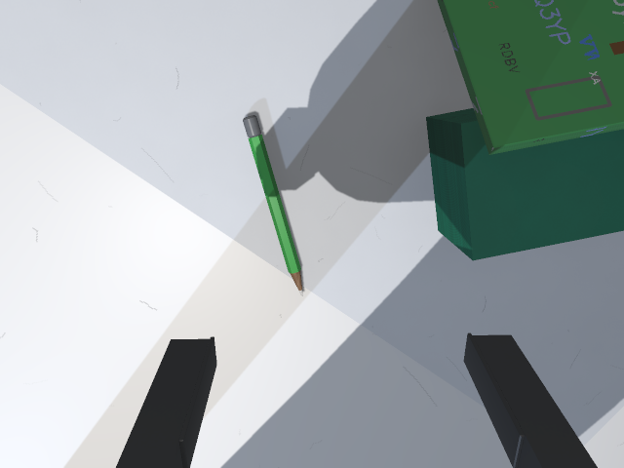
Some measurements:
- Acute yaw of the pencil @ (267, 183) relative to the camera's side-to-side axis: 75°
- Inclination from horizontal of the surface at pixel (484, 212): 0°
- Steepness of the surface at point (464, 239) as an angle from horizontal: 90°
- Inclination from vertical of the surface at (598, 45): 55°
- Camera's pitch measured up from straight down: 17°
